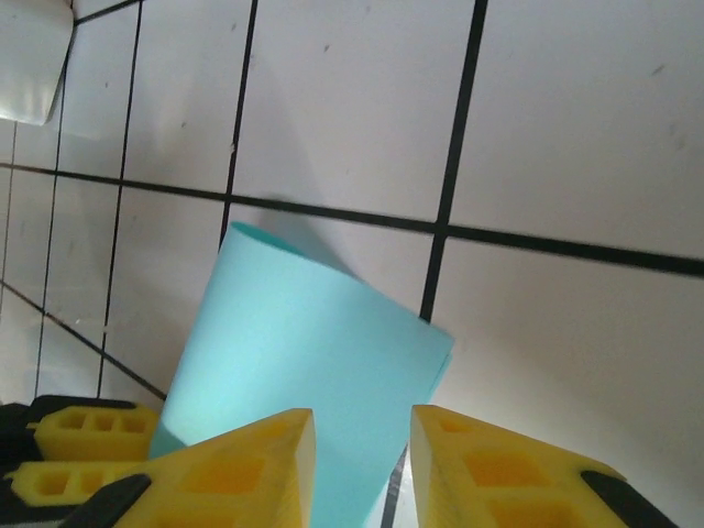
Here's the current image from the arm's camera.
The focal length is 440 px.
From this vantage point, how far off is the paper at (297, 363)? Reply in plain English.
The camera's distance to the paper at (297, 363) comes out to 14.8 centimetres.
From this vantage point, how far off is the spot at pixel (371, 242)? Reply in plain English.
The camera's distance to the spot at pixel (371, 242) comes out to 13.8 centimetres.
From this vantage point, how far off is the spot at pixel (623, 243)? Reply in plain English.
The camera's distance to the spot at pixel (623, 243) comes out to 9.7 centimetres.
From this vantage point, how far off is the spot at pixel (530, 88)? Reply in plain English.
The camera's distance to the spot at pixel (530, 88) comes out to 10.9 centimetres.
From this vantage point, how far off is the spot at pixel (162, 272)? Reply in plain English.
The camera's distance to the spot at pixel (162, 272) comes out to 21.4 centimetres.
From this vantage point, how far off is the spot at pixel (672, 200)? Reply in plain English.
The camera's distance to the spot at pixel (672, 200) comes out to 9.1 centimetres.
